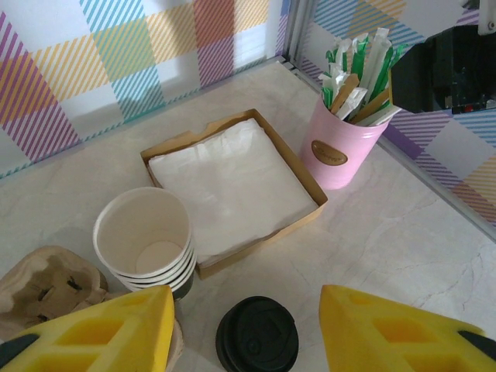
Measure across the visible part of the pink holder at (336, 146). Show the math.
Actual size ≈ 9.3 cm
Edge pixels: (306, 137), (364, 158)
Size in pixels = √((364 − 306)² + (158 − 137)²) = 62 px
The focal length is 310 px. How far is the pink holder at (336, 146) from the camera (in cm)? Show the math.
Depth = focal length × actual size ÷ size in pixels = 310 × 9.3 ÷ 62 = 46.5 cm
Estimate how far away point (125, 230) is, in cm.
32.0
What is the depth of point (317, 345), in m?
0.393
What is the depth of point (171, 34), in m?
0.526
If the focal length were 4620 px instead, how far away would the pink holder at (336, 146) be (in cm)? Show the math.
Depth = focal length × actual size ÷ size in pixels = 4620 × 9.3 ÷ 62 = 693.0 cm
